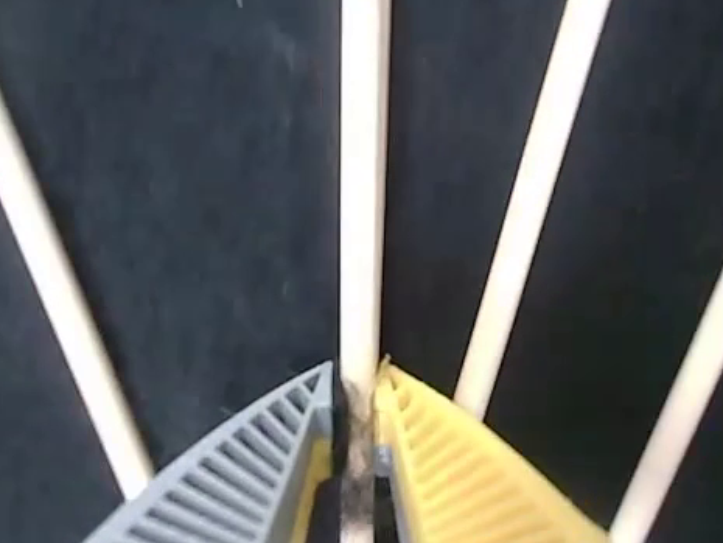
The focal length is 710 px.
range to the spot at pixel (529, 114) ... 10.7 cm
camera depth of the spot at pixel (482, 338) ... 11.7 cm
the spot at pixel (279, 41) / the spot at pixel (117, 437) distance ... 7.5 cm
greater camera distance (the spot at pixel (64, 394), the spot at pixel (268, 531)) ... the spot at pixel (64, 394)
